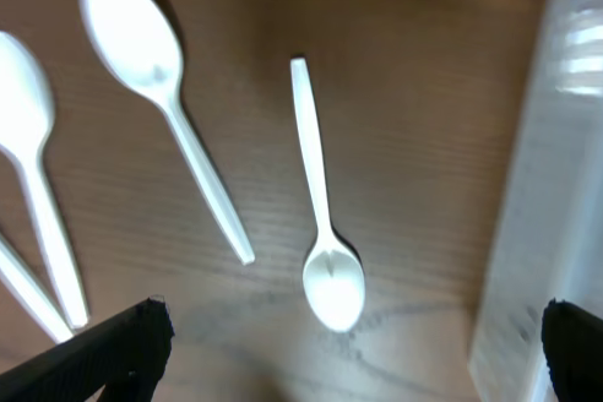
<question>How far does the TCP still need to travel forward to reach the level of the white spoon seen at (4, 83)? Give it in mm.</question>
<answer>134</answer>
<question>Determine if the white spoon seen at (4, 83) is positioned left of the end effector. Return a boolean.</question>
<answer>true</answer>
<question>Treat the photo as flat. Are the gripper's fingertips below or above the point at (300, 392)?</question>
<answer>above</answer>
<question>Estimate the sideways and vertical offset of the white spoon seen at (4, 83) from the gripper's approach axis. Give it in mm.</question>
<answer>left 180, up 28</answer>
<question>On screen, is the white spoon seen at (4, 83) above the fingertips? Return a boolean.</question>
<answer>true</answer>
